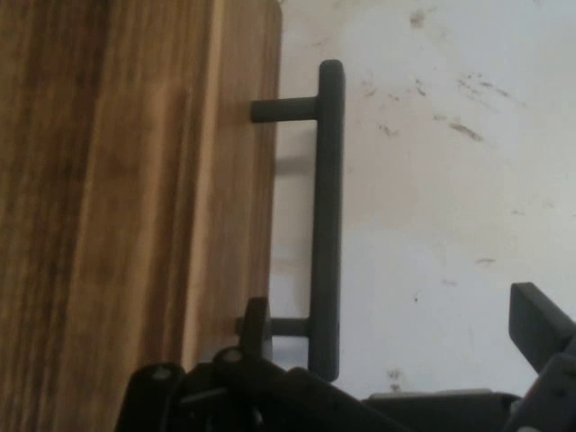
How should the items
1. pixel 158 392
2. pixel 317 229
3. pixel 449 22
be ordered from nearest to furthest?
pixel 158 392
pixel 317 229
pixel 449 22

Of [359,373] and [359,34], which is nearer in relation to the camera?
[359,373]

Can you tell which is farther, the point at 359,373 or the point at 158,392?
the point at 359,373

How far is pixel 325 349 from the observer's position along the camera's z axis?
309mm

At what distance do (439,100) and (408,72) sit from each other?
0.100ft

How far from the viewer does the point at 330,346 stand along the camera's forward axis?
0.310 metres

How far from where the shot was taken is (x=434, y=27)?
0.382m

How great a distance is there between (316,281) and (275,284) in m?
0.055

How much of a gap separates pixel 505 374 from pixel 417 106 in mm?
178

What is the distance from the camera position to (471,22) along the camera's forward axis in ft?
1.232

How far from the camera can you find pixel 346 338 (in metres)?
0.342

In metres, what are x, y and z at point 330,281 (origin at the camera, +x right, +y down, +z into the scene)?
(0.024, 0.038, 0.313)

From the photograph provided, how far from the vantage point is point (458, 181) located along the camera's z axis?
1.149 ft

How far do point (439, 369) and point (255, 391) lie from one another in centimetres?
23.9

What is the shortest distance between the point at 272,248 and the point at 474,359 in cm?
14.3

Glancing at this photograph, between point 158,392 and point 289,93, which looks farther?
point 289,93

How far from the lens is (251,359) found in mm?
125

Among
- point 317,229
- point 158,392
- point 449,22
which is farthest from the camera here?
point 449,22

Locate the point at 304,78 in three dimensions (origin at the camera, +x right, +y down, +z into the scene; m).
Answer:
(0.012, -0.100, 0.397)

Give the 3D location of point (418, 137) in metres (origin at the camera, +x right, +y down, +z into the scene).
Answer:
(0.087, -0.052, 0.364)

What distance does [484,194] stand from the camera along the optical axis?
34.4 cm

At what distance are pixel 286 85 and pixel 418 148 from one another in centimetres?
10.8

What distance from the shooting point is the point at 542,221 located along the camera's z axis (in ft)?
1.087
